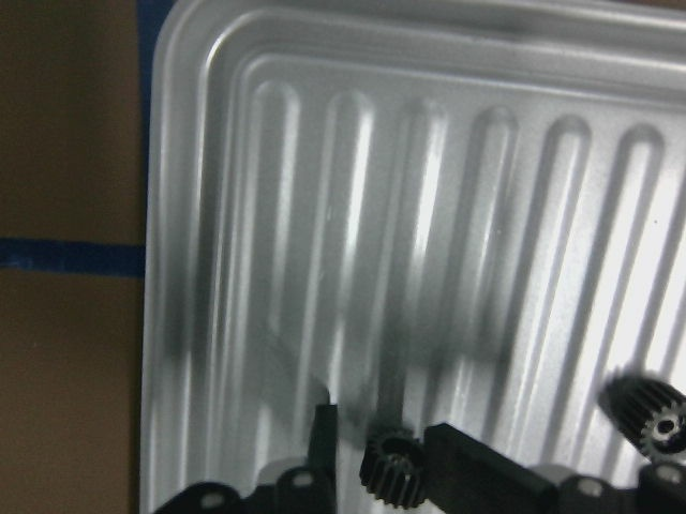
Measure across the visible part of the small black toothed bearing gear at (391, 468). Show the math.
Real size ≈ 1.8 cm
Opposite edges: (360, 470), (422, 468)
Size in pixels = √((422 − 360)² + (470 − 468)²) = 62 px
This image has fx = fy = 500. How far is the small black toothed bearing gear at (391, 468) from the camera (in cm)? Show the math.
Depth = focal length × real size ÷ size in pixels = 500 × 1.8 ÷ 62 = 14.5 cm
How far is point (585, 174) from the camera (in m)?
0.138
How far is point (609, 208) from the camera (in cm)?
14.0
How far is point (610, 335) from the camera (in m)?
0.149
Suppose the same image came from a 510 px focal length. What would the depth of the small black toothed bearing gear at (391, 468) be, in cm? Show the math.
Depth = focal length × real size ÷ size in pixels = 510 × 1.8 ÷ 62 = 14.8 cm
